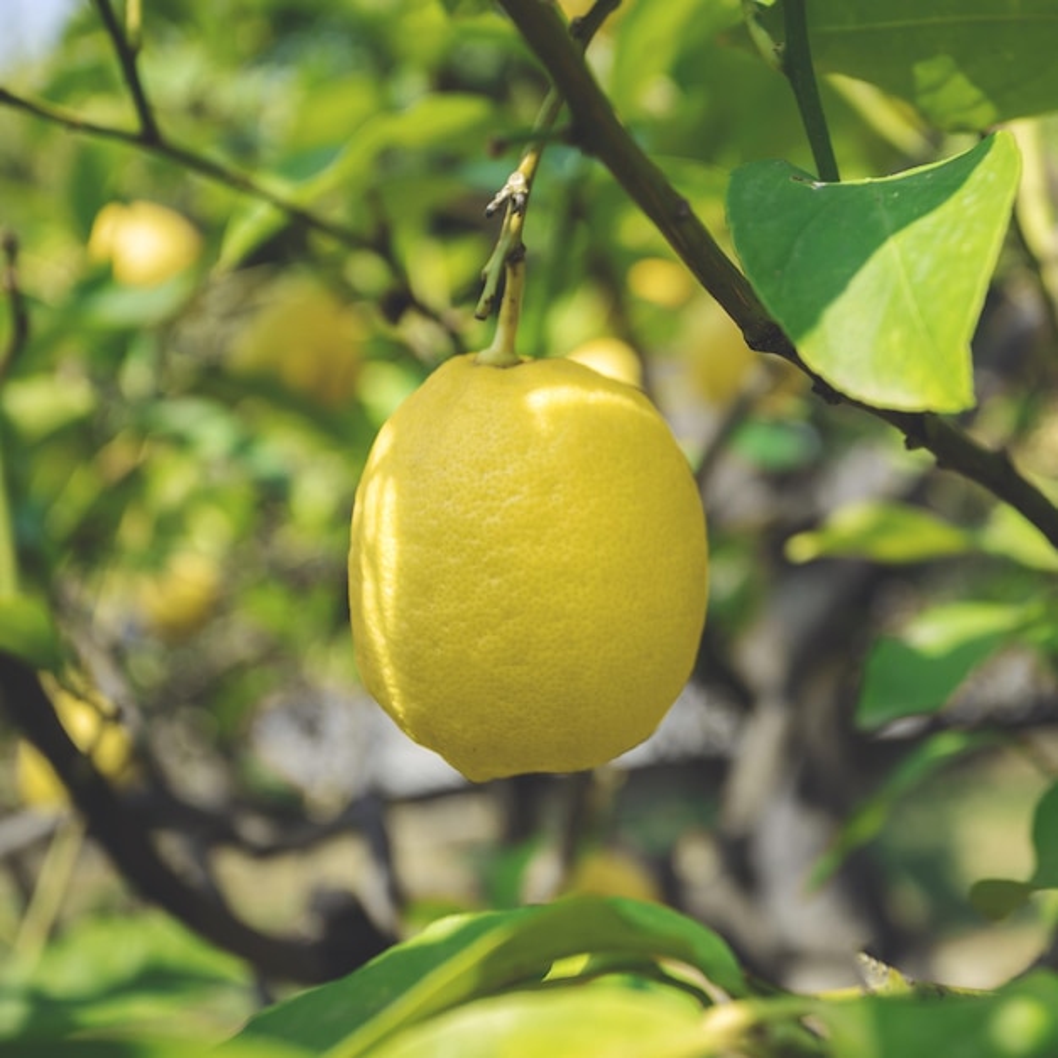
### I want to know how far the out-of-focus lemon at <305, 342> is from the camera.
about 94.5cm

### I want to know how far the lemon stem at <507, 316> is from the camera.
about 42.7cm

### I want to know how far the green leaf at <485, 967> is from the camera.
about 33.2cm

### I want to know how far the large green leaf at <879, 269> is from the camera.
about 34.0cm

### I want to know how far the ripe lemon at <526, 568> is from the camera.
about 39.6cm

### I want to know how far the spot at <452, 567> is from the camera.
about 39.9cm

